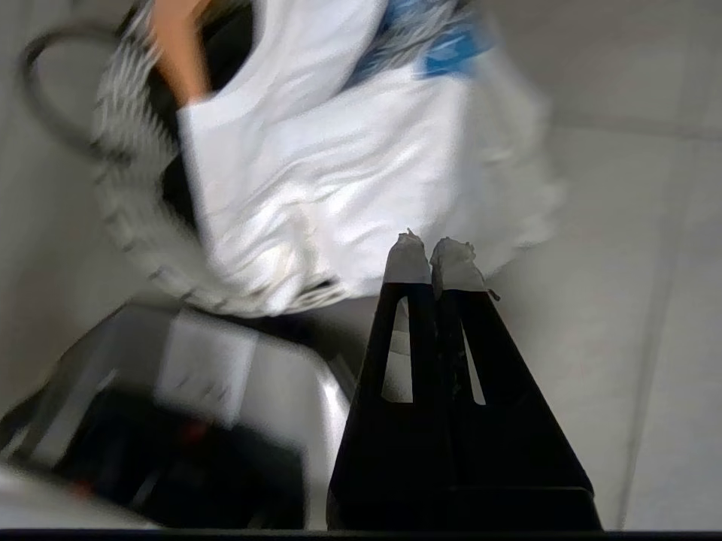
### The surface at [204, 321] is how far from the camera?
The surface at [204, 321] sits about 21.1 in away.

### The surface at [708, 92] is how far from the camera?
The surface at [708, 92] sits about 24.4 in away.

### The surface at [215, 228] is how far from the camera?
The surface at [215, 228] sits about 18.3 in away.

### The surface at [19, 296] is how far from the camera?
The surface at [19, 296] sits about 36.6 in away.

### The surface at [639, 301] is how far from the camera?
The surface at [639, 301] sits about 24.7 in away.

